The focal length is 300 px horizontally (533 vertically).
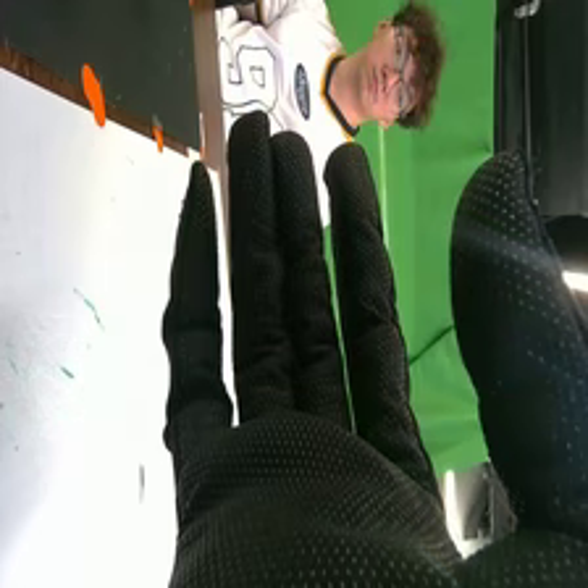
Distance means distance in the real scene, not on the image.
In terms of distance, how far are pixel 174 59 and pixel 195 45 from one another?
2.84 inches

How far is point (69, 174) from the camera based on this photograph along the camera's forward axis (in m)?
0.17

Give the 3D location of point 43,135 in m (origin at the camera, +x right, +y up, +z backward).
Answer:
(-0.133, 0.046, -0.154)

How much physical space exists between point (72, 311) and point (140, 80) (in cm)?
13.1

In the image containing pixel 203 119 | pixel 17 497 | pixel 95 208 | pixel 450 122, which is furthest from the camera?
pixel 450 122

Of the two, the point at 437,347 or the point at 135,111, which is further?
the point at 437,347

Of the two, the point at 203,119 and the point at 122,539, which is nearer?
the point at 122,539

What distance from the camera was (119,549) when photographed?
0.613 feet

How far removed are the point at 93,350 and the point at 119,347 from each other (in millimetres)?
23

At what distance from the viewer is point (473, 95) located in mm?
1195

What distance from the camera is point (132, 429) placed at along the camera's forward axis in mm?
208

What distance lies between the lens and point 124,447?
198 millimetres

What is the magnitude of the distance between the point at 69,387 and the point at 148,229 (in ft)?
0.34

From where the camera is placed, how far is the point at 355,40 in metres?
1.12

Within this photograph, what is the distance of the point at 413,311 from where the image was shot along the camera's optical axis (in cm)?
132.3

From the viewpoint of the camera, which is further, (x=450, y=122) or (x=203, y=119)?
(x=450, y=122)

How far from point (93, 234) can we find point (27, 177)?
0.04 metres

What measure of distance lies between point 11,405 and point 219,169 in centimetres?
34.0

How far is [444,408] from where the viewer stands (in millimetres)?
1357

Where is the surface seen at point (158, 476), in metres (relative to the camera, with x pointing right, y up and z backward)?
(-0.110, -0.082, -0.234)

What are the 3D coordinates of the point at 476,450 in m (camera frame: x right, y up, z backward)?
(0.839, -0.417, -1.376)

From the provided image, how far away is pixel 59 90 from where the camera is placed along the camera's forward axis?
0.17 meters

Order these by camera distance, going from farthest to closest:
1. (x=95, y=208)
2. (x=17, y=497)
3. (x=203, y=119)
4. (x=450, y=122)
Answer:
(x=450, y=122) > (x=203, y=119) > (x=95, y=208) > (x=17, y=497)
